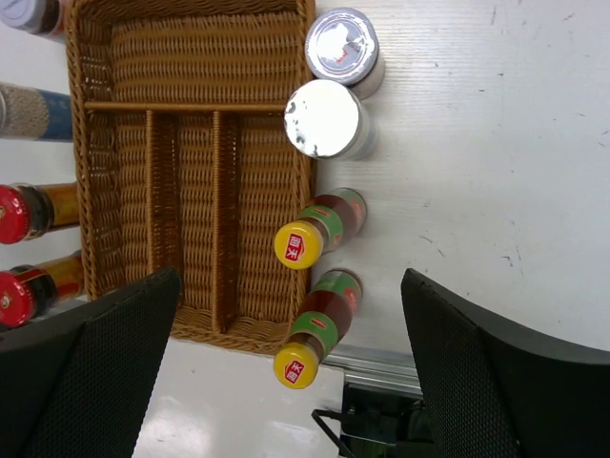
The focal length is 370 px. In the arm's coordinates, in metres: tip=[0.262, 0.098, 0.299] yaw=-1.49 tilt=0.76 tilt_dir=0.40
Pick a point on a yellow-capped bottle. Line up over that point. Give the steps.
Yellow-capped bottle: pixel (334, 218)
Where the gripper would land: (373, 208)
Offset right in the image ≈ -0.016 m
Offset up in the image ≈ 0.003 m
Image right, in the arm's axes = (cos(yaw), sin(yaw)) = (cos(-1.49), sin(-1.49)) = (0.081, -0.997)
Image up, in the arm's axes = (-sin(yaw), cos(yaw)) = (0.997, 0.081)
Move = offset right · image right + offset up · image up = -0.016 · (0.081, -0.997) + 0.003 · (0.997, 0.081) = (0.002, 0.016) m
Target = tip + move = (0.262, 0.098) + (0.002, 0.016) = (0.264, 0.114) m
Length of the move = √(0.002² + 0.016²) = 0.016 m
Lined up to begin with (within 0.02 m)? 0.016 < 0.02, so yes
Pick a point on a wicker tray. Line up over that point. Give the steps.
Wicker tray: pixel (192, 172)
Where the gripper would land: (373, 208)
Offset right in the image ≈ -0.228 m
Offset up in the image ≈ 0.038 m
Image right, in the arm's axes = (cos(yaw), sin(yaw)) = (cos(-1.49), sin(-1.49)) = (0.081, -0.997)
Image up, in the arm's axes = (-sin(yaw), cos(yaw)) = (0.997, 0.081)
Move = offset right · image right + offset up · image up = -0.228 · (0.081, -0.997) + 0.038 · (0.997, 0.081) = (0.019, 0.230) m
Target = tip + move = (0.262, 0.098) + (0.019, 0.230) = (0.281, 0.328) m
Length of the move = √(0.019² + 0.230²) = 0.231 m
Lined up to begin with (within 0.02 m)? 0.231 ≥ 0.02, so no
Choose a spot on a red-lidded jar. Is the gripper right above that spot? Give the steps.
Red-lidded jar: pixel (36, 210)
Where the gripper would land: (373, 208)
Offset right in the image ≈ -0.356 m
Offset up in the image ≈ -0.004 m
Image right, in the arm's axes = (cos(yaw), sin(yaw)) = (cos(-1.49), sin(-1.49)) = (0.081, -0.997)
Image up, in the arm's axes = (-sin(yaw), cos(yaw)) = (0.997, 0.081)
Move = offset right · image right + offset up · image up = -0.356 · (0.081, -0.997) + (-0.004) · (0.997, 0.081) = (-0.033, 0.355) m
Target = tip + move = (0.262, 0.098) + (-0.033, 0.355) = (0.229, 0.453) m
Length of the move = √((-0.033)² + 0.355²) = 0.357 m
Lined up (within 0.02 m)? 0.357 ≥ 0.02, so no
